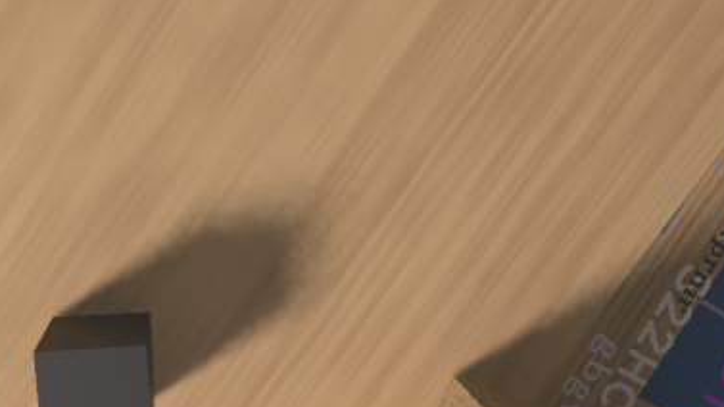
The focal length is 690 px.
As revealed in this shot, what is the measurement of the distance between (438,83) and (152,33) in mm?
91

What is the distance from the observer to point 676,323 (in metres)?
0.270

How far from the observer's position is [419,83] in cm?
22.8

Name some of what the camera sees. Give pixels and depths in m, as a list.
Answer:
- cube [95,381]: 0.187 m

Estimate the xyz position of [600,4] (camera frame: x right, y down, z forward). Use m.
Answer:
(0.078, -0.065, 0.239)

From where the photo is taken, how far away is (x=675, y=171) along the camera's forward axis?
257 millimetres

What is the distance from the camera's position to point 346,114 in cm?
22.4

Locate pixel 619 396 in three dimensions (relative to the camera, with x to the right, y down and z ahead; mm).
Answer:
(99, 74, 270)

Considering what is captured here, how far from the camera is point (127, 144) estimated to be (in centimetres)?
20.8

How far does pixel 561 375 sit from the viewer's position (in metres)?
0.262

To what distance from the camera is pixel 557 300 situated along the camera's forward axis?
0.255 meters

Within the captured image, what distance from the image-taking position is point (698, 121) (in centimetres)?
25.6
